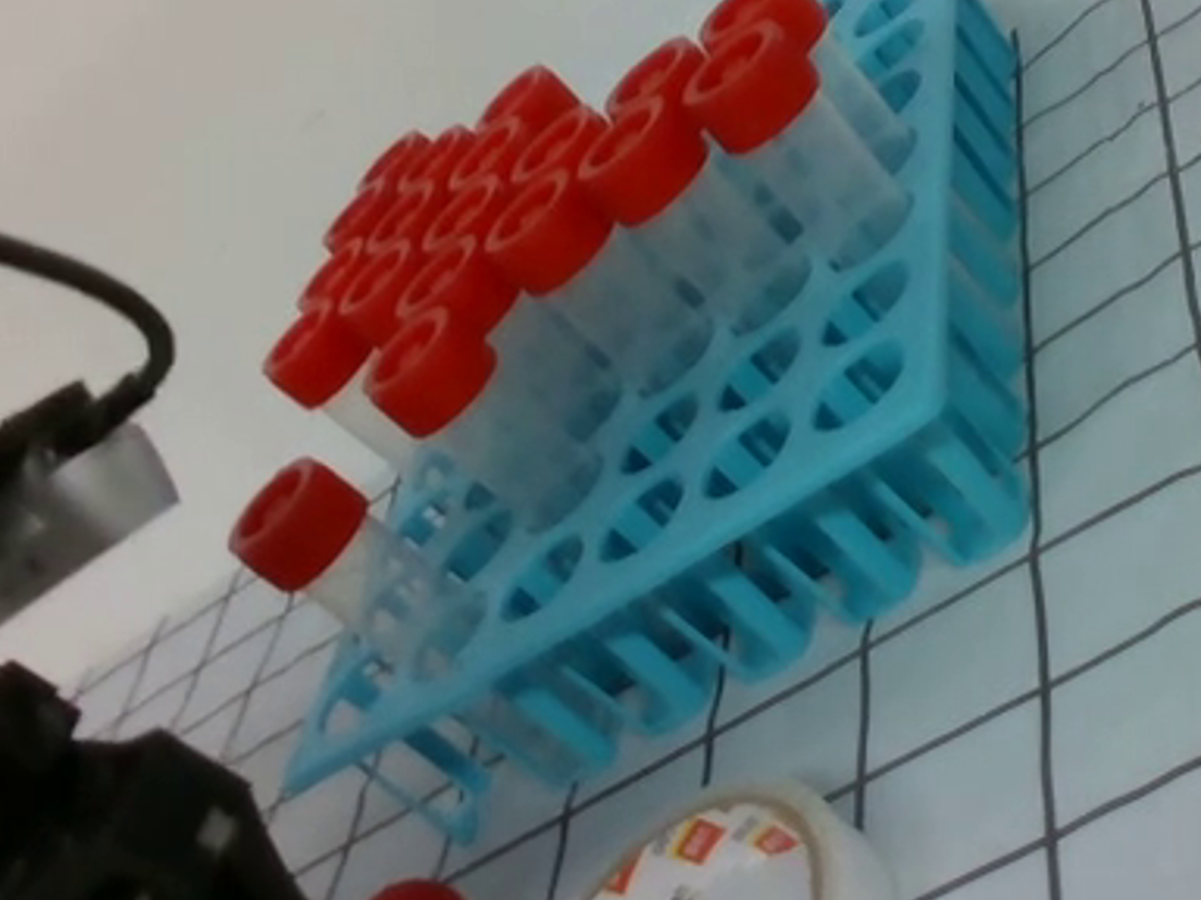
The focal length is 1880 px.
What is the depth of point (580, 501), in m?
0.429
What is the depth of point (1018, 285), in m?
0.456
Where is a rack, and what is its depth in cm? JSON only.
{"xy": [820, 448], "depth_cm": 37.5}
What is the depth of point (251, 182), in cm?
61.0
